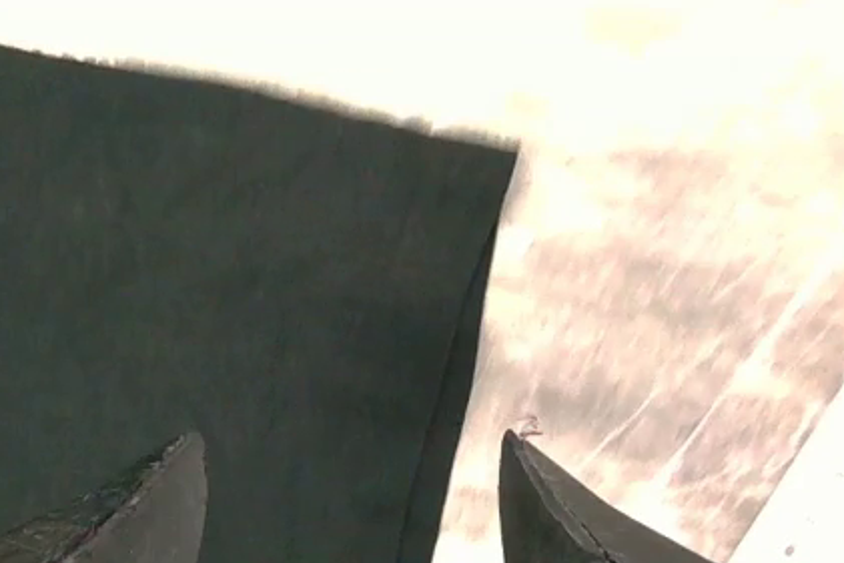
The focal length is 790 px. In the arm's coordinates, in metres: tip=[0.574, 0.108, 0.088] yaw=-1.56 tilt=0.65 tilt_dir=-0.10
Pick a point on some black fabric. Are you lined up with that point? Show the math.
Black fabric: pixel (11, 269)
Going straight down, the gripper lands at: (338, 365)
Offset right in the image ≈ -0.084 m
Offset up in the image ≈ 0.027 m
Image right, in the arm's axes = (cos(yaw), sin(yaw)) = (cos(-1.56), sin(-1.56)) = (0.011, -1.000)
Image up, in the arm's axes = (-sin(yaw), cos(yaw)) = (1.000, 0.011)
Move = offset right * image right + offset up * image up = -0.084 * (0.011, -1.000) + 0.027 * (1.000, 0.011) = (0.026, 0.084) m
Goal = tip + move = (0.574, 0.108) + (0.026, 0.084) = (0.600, 0.192) m
Distance to move = sqrt(0.026^2 + 0.084^2) = 0.088 m
Lined up (within 0.02 m)? 0.088 >= 0.02, so no
